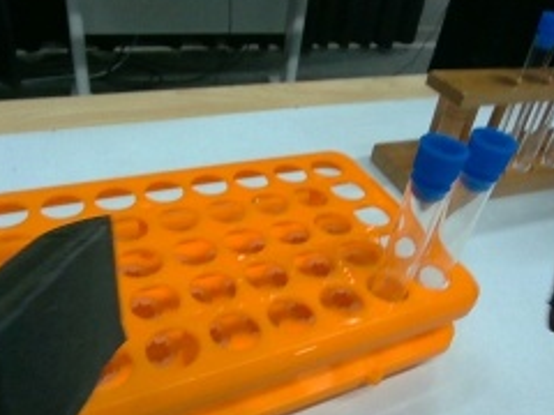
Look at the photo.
Between the point at (416, 144) and the point at (250, 74), the more distant from the lens is the point at (250, 74).
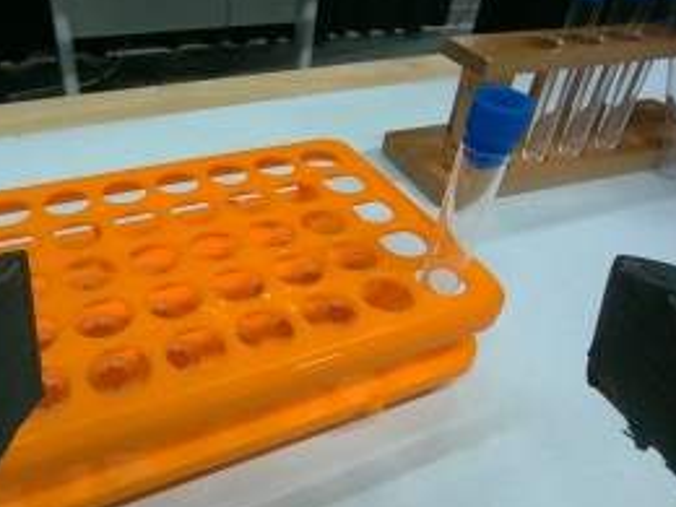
Between the point at (227, 71) and the point at (58, 279), the more distant from the lens is the point at (227, 71).
